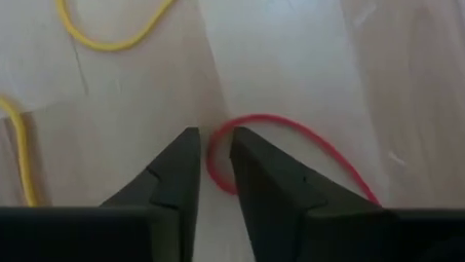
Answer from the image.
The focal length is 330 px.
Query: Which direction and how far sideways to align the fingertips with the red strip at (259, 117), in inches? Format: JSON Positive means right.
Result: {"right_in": 0.5}
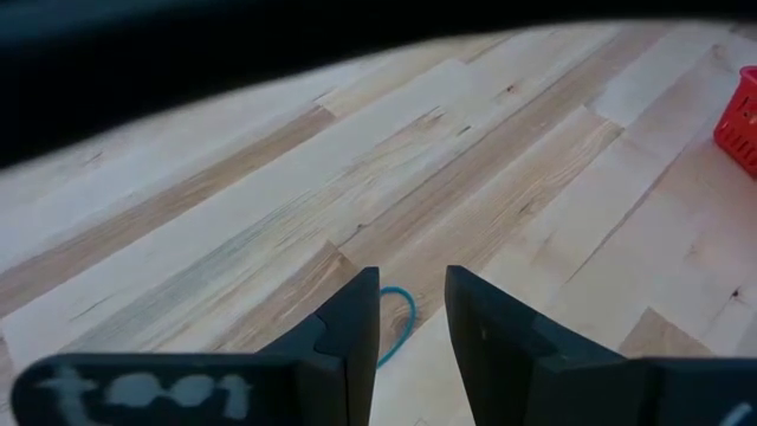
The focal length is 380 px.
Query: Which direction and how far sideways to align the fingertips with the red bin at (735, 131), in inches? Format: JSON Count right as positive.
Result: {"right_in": 10.7}
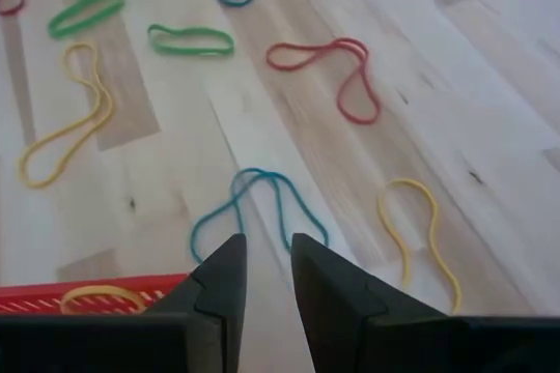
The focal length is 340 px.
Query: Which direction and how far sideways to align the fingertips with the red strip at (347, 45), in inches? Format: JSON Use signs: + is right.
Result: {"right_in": 3.2}
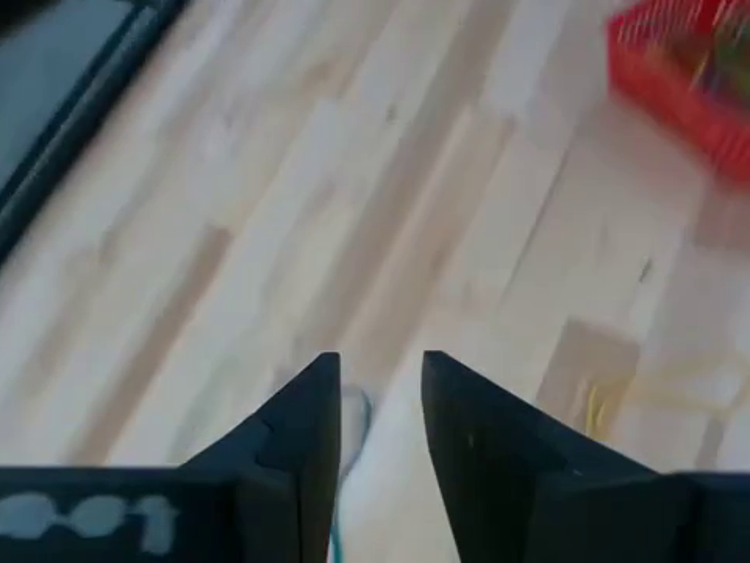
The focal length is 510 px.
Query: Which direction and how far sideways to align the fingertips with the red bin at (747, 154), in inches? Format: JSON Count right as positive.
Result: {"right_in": 9.6}
